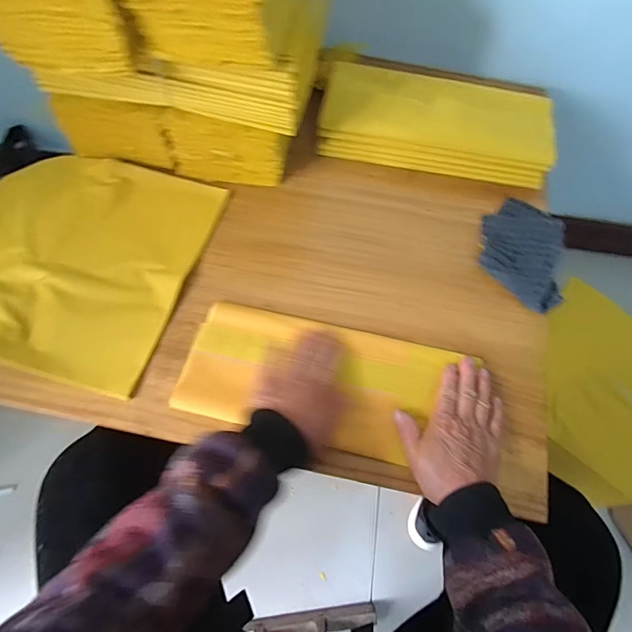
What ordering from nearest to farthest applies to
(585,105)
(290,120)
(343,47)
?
(290,120) < (343,47) < (585,105)

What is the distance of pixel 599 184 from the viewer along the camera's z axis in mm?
994

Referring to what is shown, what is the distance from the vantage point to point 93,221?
1.810 feet

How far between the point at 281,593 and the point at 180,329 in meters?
0.589

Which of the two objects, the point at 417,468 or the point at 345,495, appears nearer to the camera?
the point at 417,468

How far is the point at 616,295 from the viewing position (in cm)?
111.1

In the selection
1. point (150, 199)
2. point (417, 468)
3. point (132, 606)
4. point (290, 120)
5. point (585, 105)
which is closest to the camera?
point (132, 606)

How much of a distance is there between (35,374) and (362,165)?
483 millimetres

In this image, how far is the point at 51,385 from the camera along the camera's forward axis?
1.530ft

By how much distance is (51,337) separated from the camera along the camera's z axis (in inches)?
19.10

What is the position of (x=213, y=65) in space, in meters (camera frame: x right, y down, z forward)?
(-0.105, -0.261, 0.444)

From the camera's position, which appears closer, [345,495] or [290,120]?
[290,120]

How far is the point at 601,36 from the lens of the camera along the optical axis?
832 millimetres

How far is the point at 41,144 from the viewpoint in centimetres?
103.5

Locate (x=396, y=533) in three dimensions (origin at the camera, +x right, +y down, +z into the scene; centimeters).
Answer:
(15.9, 42.4, 78.7)

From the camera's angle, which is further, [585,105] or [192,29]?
[585,105]

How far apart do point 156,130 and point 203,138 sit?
0.207 feet

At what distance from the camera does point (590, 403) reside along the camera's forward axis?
70.3 cm

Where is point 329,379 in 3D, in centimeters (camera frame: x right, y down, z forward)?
(1.6, 6.7, 43.6)

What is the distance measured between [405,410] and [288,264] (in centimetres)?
23.8

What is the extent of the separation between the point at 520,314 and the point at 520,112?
27.7 centimetres

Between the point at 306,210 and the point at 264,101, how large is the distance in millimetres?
144

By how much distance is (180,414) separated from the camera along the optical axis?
44.4 centimetres
